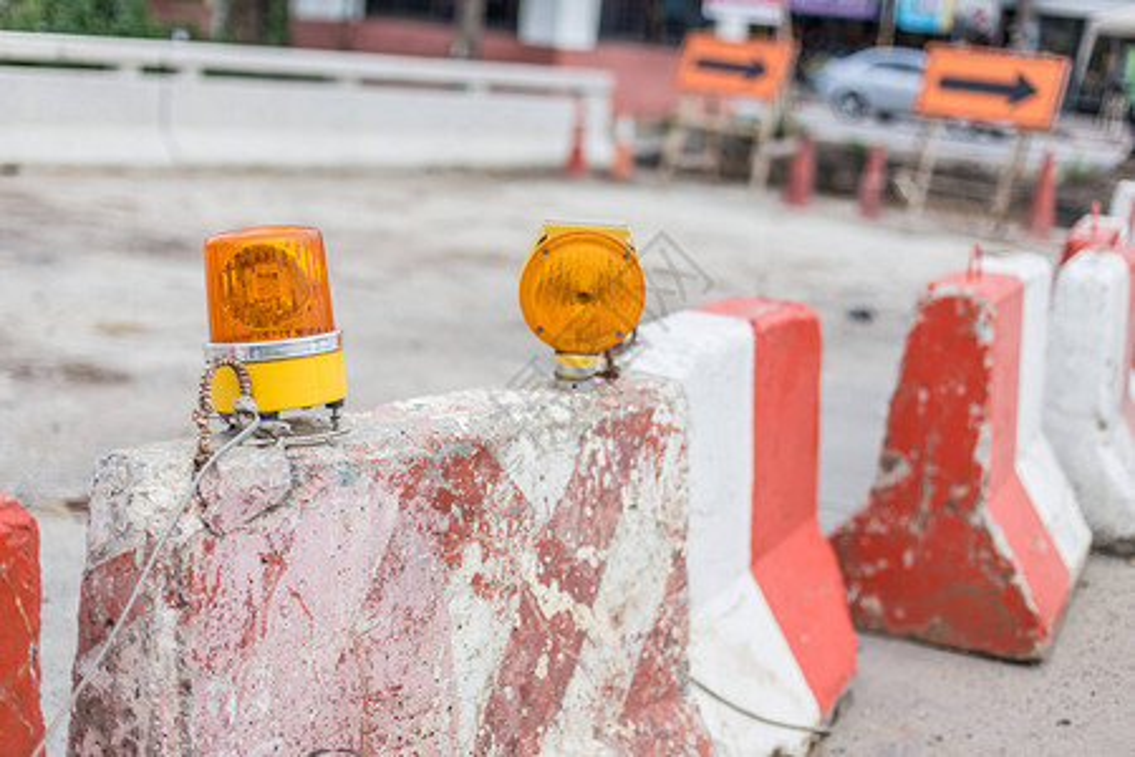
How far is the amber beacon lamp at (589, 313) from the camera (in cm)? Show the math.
Opposite edges: (577, 224), (577, 383)
Physical size ≈ 29.7 cm
Apparent size = 383 − 224 = 159 px
Focal length ≈ 1320 px
Distance from the camera = focal length × physical size / apparent size = 1320 × 29.7 / 159 = 246.6 cm
